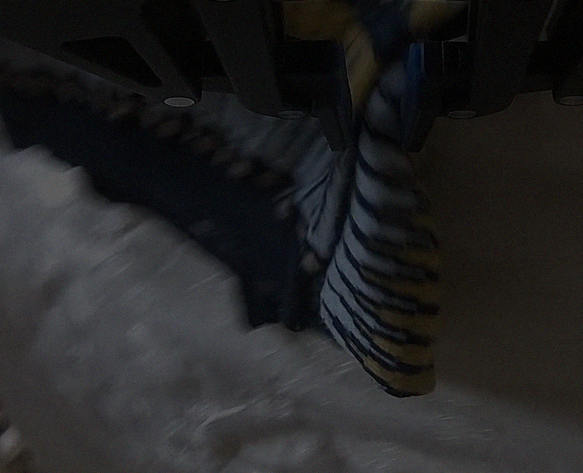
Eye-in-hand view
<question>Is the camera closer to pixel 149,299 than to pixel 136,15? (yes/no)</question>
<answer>no</answer>
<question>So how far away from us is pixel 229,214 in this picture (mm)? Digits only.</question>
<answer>281</answer>
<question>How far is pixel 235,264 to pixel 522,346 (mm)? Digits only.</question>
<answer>166</answer>
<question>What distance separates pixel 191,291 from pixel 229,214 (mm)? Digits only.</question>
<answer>126</answer>
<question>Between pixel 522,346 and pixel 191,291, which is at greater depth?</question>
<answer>pixel 191,291</answer>
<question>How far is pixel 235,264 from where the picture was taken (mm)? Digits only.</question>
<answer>301</answer>
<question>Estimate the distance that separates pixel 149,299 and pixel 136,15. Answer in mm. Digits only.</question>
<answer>385</answer>
